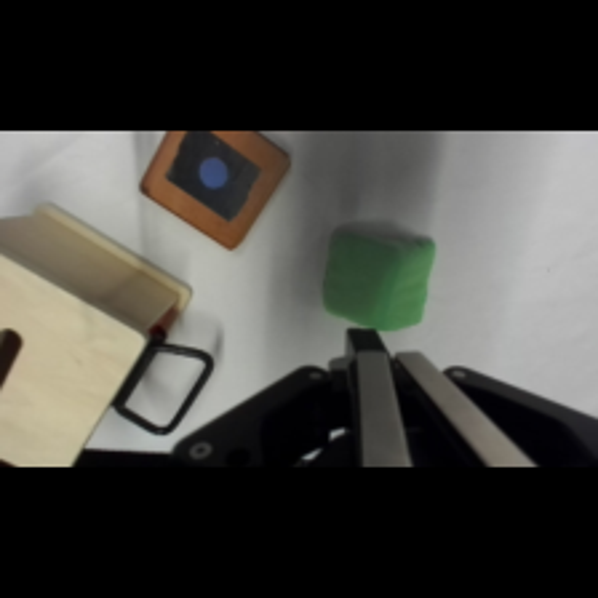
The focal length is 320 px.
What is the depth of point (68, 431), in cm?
24.5
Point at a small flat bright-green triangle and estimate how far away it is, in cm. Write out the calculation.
Position in the image: (380, 276)
Endpoints: (327, 268), (428, 284)
Size in pixels = √((428 - 327)² + (284 - 268)²) = 102 px
Actual size ≈ 9.6 cm
Depth = focal length × actual size / size in pixels = 320 × 9.6 / 102 = 30.1 cm
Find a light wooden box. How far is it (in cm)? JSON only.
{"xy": [68, 348], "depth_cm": 22.3}
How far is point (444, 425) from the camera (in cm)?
8.4
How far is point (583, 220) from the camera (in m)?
0.309
